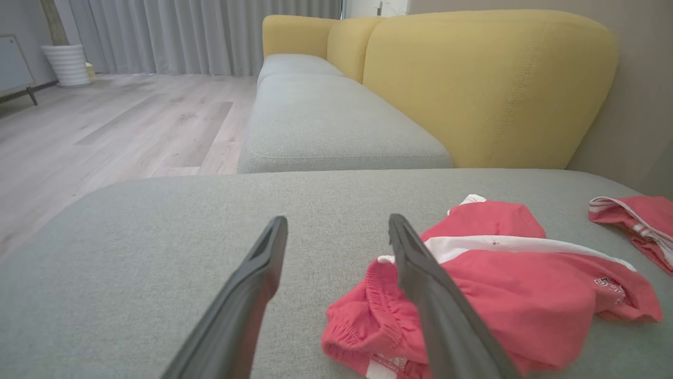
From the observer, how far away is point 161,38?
9.714ft

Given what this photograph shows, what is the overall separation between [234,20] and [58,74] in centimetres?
188.3

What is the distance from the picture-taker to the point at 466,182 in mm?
446

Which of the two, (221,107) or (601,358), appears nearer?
(601,358)

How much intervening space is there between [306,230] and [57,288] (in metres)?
0.248

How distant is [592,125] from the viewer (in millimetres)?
657

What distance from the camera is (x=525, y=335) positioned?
157 millimetres

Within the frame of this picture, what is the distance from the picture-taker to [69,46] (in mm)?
2231

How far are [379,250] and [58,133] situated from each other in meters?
2.096

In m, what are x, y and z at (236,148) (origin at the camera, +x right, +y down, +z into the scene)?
(-0.553, -0.292, 1.414)

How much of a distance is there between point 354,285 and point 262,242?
177mm

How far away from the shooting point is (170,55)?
120.69 inches

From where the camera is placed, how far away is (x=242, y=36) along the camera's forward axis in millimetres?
3131

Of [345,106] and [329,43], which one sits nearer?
[345,106]

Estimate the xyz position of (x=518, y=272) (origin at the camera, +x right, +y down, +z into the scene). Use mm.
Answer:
(151, 59, 209)

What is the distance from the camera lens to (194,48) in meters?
3.090

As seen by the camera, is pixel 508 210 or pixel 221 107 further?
pixel 221 107
